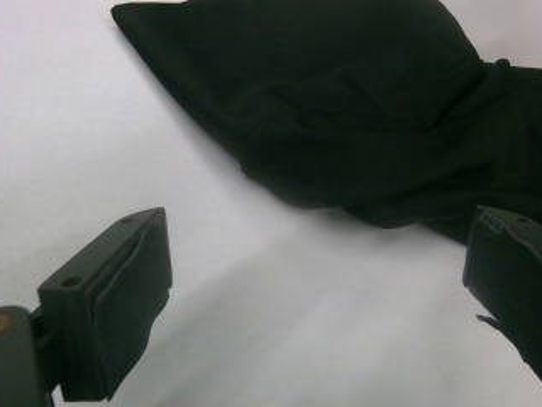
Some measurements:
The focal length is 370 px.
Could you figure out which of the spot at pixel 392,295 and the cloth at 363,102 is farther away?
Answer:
the cloth at 363,102
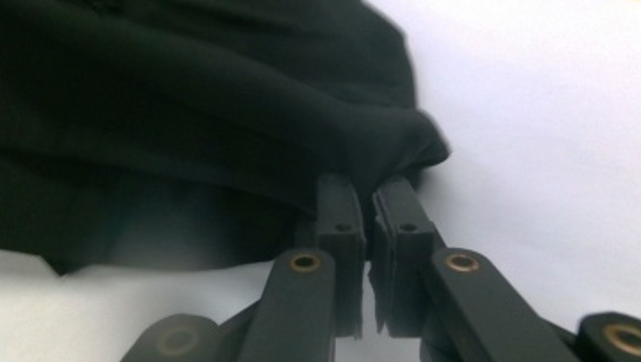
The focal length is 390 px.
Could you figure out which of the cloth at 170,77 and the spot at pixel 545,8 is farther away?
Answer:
the spot at pixel 545,8
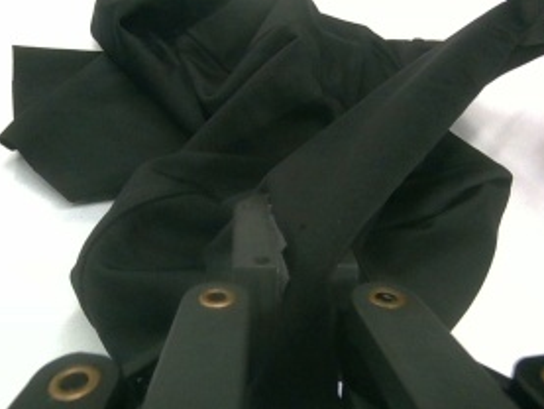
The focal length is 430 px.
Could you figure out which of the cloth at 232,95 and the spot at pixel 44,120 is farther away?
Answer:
the cloth at 232,95
